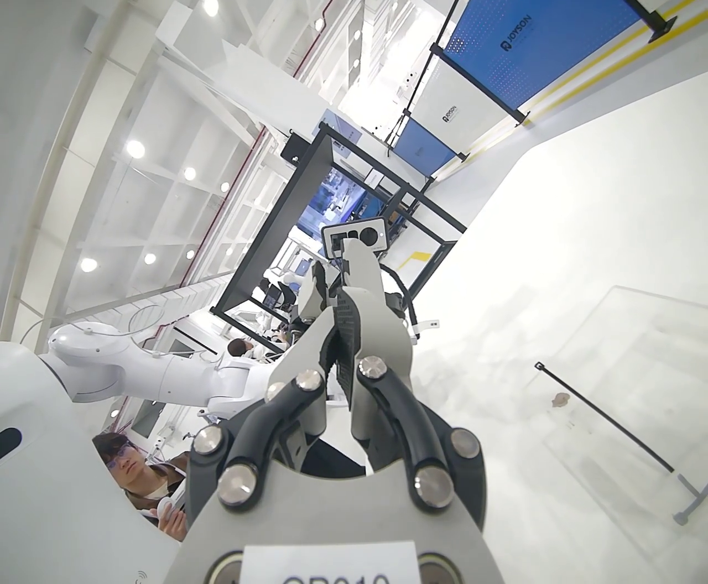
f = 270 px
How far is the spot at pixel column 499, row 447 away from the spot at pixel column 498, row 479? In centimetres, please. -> approx. 2.5 cm
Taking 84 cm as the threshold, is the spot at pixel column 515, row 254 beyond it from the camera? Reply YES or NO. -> NO
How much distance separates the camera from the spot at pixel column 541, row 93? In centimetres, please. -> approx. 143.5 cm
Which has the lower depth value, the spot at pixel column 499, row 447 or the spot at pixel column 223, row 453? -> the spot at pixel column 223, row 453
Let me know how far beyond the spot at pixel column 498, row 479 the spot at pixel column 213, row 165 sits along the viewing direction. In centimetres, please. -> approx. 298.9 cm
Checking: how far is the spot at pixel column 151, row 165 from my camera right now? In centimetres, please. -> approx. 243.2 cm
